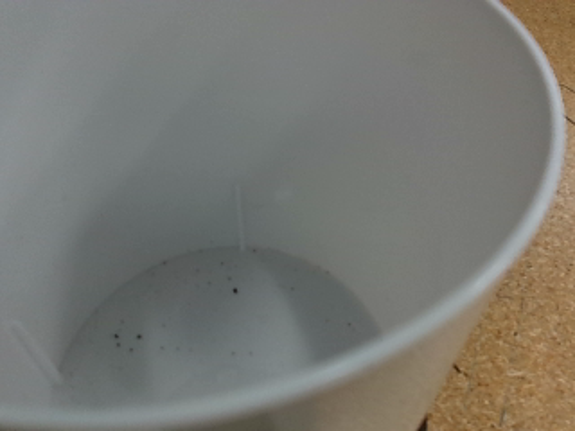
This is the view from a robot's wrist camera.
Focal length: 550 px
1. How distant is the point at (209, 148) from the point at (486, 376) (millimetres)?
Best guess: 111 mm.
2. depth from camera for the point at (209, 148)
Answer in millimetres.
Its depth is about 170 mm.
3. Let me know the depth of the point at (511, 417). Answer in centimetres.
About 16.3 cm from the camera.
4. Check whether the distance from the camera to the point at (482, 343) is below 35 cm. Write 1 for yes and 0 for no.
1
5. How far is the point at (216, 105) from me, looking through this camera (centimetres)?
16.2 cm or so.
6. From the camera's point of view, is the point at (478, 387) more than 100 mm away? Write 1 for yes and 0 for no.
1
